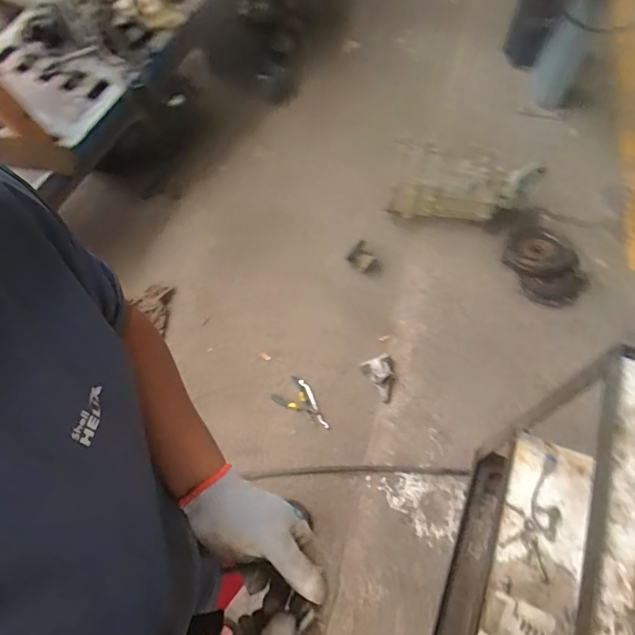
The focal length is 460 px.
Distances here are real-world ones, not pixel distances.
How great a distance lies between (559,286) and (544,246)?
16.2 cm

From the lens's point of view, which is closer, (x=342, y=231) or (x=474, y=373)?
(x=474, y=373)

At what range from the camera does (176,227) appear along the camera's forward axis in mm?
1965

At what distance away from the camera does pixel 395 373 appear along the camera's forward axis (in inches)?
61.29

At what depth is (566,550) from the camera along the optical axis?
94.5 centimetres

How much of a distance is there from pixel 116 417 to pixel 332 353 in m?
1.309

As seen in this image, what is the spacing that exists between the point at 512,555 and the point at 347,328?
36.25 inches

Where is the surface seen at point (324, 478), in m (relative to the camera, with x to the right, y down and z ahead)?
(0.021, 0.499, 1.444)

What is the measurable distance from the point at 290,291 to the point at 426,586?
1110 mm

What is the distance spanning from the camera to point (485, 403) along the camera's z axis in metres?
1.481

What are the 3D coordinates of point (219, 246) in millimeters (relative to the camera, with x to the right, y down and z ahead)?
(-416, -302, 1984)

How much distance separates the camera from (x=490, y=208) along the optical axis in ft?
5.729

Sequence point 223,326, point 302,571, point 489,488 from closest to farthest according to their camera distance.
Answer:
point 302,571
point 489,488
point 223,326

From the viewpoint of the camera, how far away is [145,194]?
2.015 metres

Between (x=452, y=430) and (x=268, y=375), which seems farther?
(x=268, y=375)

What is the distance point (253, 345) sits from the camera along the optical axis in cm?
170.1

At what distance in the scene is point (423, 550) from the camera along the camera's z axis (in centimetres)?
129.9

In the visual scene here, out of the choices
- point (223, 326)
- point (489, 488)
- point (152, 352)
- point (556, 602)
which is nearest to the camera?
point (152, 352)

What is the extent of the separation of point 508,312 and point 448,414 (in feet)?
1.436

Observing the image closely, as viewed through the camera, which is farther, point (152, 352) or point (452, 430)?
point (452, 430)

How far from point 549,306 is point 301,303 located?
0.887m

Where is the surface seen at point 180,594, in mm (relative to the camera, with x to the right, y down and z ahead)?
(-131, 264, 444)

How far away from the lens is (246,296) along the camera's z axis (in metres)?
1.854
